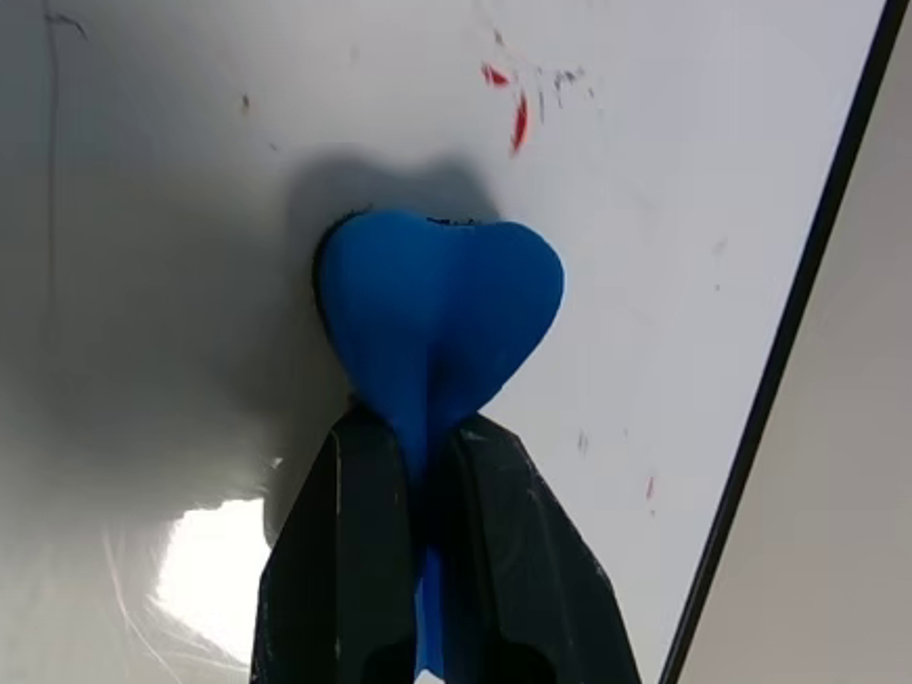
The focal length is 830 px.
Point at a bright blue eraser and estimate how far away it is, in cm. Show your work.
Position in the image: (436, 318)
Edges: (320, 245), (501, 386)
Apparent size = √((501 − 320)² + (386 − 245)²) = 229 px
Real size ≈ 3.4 cm
Distance from the camera = focal length × real size ÷ apparent size = 830 × 3.4 ÷ 229 = 12.3 cm
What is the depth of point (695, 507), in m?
0.174
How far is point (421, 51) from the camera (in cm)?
12.0
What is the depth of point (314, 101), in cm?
11.8
